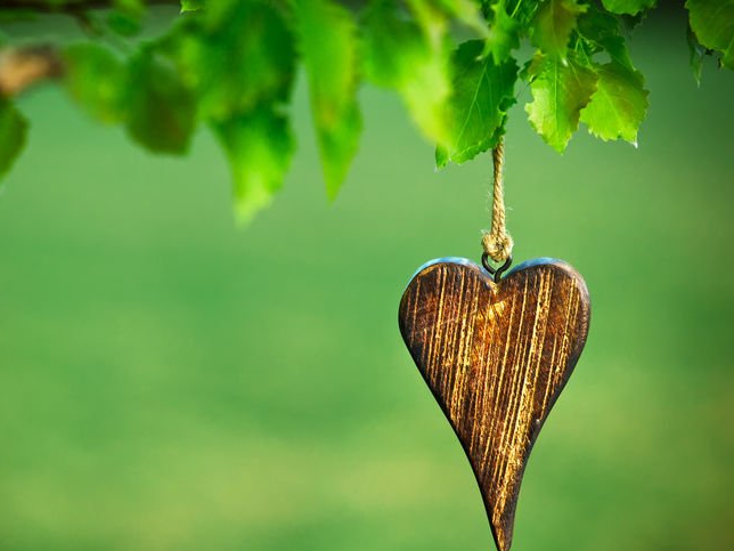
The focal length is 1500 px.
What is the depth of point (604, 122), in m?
0.602
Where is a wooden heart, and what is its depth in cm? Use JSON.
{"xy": [495, 361], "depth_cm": 64.4}
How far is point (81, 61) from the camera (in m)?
0.408
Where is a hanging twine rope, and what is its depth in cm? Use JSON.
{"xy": [498, 229], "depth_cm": 66.9}
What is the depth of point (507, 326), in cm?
64.5
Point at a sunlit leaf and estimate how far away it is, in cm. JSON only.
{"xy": [478, 103], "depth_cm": 57.9}
